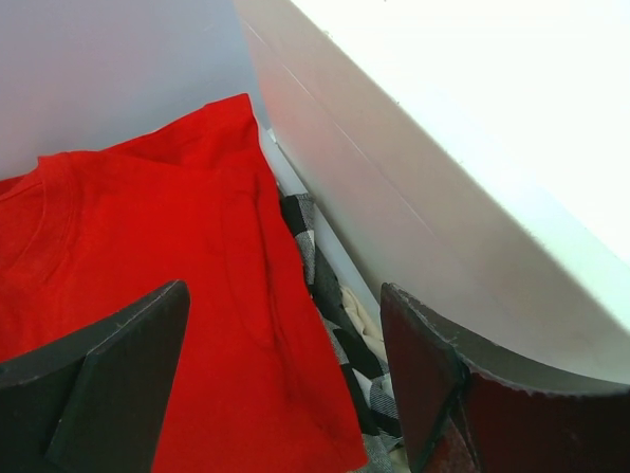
Exercise: find the lateral displacement from the fingertips to the red cloth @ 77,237.
A. 6.9 in to the left
B. 6.9 in to the right
-> A. 6.9 in to the left
How far ahead of the fingertips is the red cloth, measured along the gripper's pointing direction?
A. 2.8 in
B. 1.5 in
C. 5.2 in
D. 0.8 in
-> C. 5.2 in
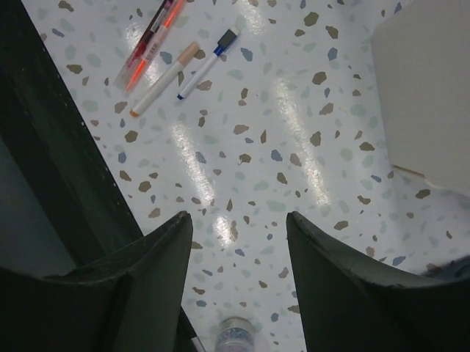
Exercise: find the lateral displacement from the fingertips to the white pen @ 232,33.
-> 0.4 in to the left
How far ahead of the fingertips is the white pen @ 232,33, measured along the gripper's pointing direction?
A. 7.7 in
B. 11.0 in
-> B. 11.0 in
